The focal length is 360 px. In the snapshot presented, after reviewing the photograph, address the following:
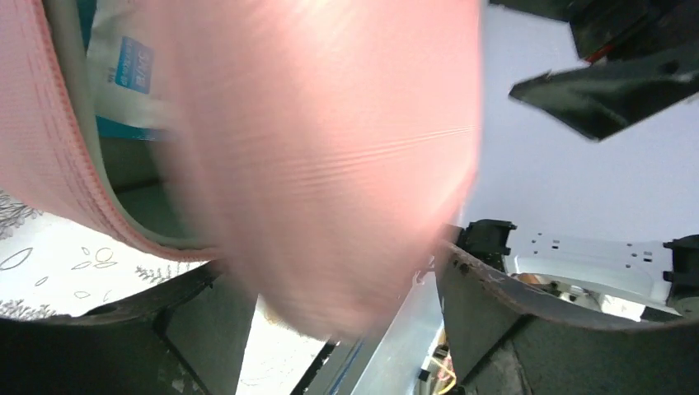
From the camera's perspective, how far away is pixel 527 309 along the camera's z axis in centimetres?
7.5

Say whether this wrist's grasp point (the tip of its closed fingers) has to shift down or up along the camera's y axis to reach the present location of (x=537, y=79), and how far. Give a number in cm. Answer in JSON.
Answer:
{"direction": "up", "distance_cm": 9.6}

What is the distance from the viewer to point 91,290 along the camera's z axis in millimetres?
165

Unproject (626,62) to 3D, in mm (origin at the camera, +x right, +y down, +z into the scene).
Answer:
(160, -80, 203)

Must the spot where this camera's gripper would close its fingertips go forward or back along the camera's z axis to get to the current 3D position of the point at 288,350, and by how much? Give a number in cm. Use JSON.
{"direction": "forward", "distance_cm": 18.0}

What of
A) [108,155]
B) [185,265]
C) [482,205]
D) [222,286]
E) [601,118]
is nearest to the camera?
[222,286]

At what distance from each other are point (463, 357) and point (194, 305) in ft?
0.26

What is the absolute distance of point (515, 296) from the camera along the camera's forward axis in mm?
85

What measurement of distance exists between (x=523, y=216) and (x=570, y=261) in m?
0.42

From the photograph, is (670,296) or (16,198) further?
(670,296)

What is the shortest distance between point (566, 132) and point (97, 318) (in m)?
0.85

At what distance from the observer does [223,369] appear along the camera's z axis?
105 mm

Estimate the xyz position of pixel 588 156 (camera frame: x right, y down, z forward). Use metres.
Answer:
(0.499, -0.094, 0.739)

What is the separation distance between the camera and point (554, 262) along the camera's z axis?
50.9 cm

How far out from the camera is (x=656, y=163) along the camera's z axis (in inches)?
26.92

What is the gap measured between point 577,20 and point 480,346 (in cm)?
29.2

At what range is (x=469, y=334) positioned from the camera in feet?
0.34

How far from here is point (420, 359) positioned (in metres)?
0.89

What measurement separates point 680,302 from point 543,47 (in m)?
0.48

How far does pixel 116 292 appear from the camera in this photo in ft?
0.57

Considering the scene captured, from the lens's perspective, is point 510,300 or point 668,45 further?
point 668,45

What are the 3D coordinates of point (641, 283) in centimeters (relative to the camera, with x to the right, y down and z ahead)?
(36.9, 10.5, 44.6)

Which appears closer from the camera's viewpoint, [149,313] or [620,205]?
[149,313]

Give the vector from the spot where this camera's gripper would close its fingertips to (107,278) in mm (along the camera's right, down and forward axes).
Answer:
(-116, 19, 21)

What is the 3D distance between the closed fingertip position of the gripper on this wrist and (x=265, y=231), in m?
0.06

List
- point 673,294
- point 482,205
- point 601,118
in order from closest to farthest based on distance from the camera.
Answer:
point 601,118
point 673,294
point 482,205

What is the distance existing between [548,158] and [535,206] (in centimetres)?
13.6
